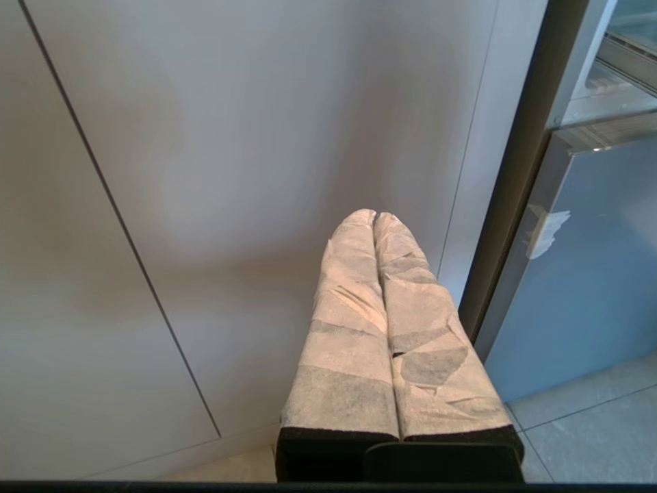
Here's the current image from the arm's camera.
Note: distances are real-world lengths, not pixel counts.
Judging from the image, how far is the point at (299,310) from the point at (55,190)?
=> 40.6 centimetres
Judging from the image, how far is the point at (346,74) from the point at (588,454)?
=> 109.0 centimetres
Judging from the image, how far is the point at (543,309) from the point at (316,238)?
=> 48.5 centimetres
what depth is the point at (278,374) at
=> 88.4 centimetres
Where along the depth axis is the point at (299,310), counting from the camera?
=> 76.3 centimetres
Quick sanity check: the point at (588,454) more than 300 centimetres out from the camera? Reply YES or NO.
=> NO
Which sits in front relative to the camera, the point at (316,238) or the point at (543,309)?
=> the point at (316,238)
